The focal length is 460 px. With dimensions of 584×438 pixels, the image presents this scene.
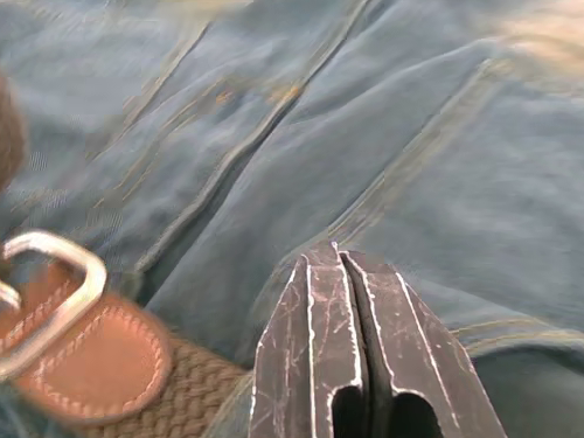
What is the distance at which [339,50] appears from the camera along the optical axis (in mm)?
253

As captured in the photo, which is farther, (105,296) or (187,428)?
(105,296)

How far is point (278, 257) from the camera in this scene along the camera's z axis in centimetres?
16.8

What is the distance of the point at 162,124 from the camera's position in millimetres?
224

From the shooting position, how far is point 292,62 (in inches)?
9.92

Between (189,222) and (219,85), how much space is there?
98mm

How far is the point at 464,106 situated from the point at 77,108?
0.649 feet

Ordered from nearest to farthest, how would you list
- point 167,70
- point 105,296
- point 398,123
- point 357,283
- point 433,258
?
point 357,283 < point 105,296 < point 433,258 < point 398,123 < point 167,70

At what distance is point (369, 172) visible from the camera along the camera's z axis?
192 mm

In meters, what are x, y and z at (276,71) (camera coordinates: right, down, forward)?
(-0.008, -0.080, 0.248)

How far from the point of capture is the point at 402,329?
0.068 m

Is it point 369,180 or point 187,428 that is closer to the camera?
point 187,428

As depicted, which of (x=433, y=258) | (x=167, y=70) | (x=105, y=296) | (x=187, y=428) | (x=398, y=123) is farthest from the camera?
(x=167, y=70)

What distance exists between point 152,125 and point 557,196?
7.26 inches

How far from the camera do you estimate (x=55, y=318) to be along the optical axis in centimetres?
12.6

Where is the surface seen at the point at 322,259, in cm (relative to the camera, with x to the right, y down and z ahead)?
(0.6, 0.7, 8.3)

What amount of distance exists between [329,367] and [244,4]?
303 mm

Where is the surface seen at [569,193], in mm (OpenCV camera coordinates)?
(112, -10, 179)

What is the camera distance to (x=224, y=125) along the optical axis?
216 millimetres

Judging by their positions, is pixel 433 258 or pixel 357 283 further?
pixel 433 258

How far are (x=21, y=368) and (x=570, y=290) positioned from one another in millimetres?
167

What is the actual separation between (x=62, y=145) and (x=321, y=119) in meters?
0.124

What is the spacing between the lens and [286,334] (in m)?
0.068
